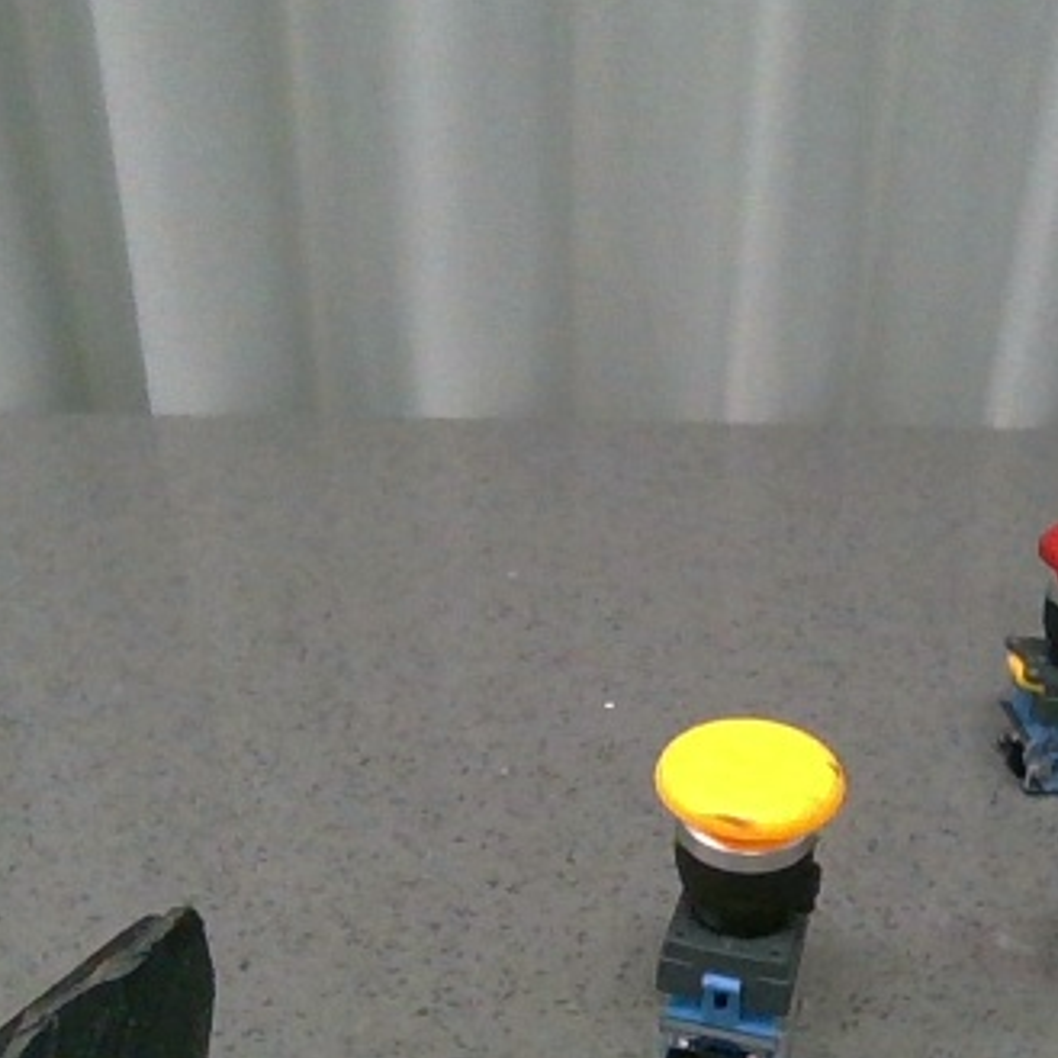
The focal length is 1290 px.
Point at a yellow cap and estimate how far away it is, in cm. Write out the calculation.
Location: (754, 786)
Endpoints: (657, 784), (844, 784)
Apparent span = 844 - 657 = 187 px
Actual span ≈ 3.8 cm
Distance from the camera = focal length × actual span / apparent span = 1290 × 3.8 / 187 = 26.2 cm
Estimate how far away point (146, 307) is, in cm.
65.3
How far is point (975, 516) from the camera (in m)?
0.58
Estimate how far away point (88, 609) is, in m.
0.48
